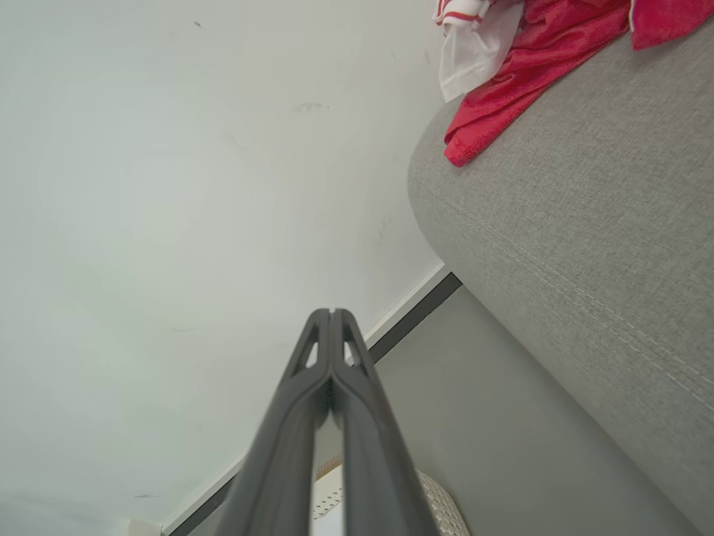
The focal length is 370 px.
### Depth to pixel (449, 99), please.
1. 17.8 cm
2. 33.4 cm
2

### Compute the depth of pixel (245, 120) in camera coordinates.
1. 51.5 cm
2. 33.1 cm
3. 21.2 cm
1

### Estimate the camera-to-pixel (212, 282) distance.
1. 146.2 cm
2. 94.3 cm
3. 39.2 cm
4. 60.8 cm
4

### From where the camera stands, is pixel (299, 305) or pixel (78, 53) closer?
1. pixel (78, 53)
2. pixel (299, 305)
1

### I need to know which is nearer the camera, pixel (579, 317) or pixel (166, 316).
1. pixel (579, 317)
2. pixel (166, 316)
1

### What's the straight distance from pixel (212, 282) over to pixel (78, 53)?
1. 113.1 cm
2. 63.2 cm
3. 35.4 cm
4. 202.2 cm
3

